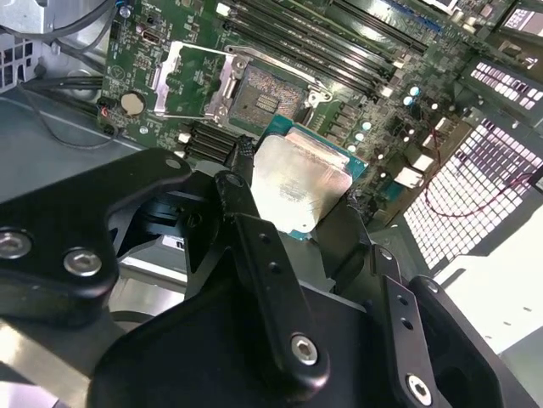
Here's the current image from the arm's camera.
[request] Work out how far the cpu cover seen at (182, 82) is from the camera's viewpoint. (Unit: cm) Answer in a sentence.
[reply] From where the picture was taken, the cpu cover seen at (182, 82) is about 29.9 cm away.
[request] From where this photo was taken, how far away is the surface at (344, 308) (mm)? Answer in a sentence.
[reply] Measured from the camera, the surface at (344, 308) is 84 mm away.
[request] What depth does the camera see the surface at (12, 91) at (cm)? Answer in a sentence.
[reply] The camera sees the surface at (12, 91) at a depth of 30.4 cm.
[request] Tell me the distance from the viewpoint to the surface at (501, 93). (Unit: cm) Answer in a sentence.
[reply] The surface at (501, 93) sits 23.8 cm from the camera.
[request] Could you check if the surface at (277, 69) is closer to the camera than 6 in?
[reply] No.
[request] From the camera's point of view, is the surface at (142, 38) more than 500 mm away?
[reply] No.
